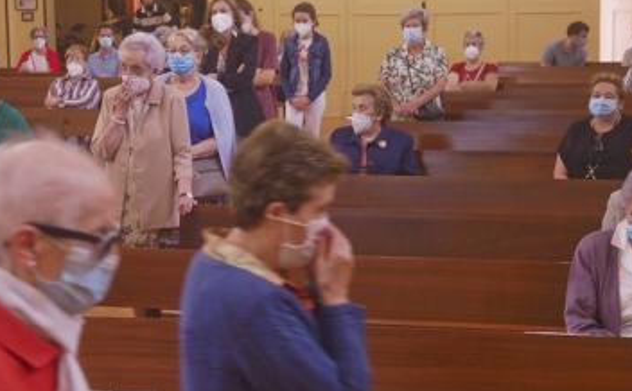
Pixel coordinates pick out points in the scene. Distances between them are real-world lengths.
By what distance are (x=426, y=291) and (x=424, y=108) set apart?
5.68 metres

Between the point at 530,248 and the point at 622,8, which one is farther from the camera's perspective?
the point at 622,8

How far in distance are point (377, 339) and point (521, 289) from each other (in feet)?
3.22

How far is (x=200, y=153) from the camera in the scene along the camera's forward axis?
6906 millimetres

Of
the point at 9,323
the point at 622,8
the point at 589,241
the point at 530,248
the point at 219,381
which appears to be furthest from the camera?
the point at 622,8

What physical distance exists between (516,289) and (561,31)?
13.0m

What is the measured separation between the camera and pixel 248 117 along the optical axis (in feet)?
32.4

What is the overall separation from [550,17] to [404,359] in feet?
45.7

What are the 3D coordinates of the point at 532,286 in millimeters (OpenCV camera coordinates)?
(716, 301, 5086)

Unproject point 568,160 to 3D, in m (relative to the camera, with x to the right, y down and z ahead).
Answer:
(1.17, -0.16, 7.15)

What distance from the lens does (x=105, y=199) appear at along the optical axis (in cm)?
201

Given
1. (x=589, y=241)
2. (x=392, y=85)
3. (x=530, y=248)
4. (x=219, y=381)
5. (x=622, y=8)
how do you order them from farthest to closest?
(x=622, y=8) > (x=392, y=85) > (x=530, y=248) > (x=589, y=241) > (x=219, y=381)

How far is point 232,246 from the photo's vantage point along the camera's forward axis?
2.65m

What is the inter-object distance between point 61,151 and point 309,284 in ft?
2.55

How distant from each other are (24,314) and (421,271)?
3.30 m

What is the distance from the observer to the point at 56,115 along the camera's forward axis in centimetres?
978

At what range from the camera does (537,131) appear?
894 centimetres

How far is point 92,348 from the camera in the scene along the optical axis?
4501 mm

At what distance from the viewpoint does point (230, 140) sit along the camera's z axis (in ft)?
23.0

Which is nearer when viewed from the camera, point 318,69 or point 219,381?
point 219,381

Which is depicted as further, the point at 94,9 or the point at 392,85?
the point at 94,9

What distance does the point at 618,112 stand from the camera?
7.09 metres

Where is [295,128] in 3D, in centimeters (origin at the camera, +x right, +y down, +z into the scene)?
(-4, -12, 273)
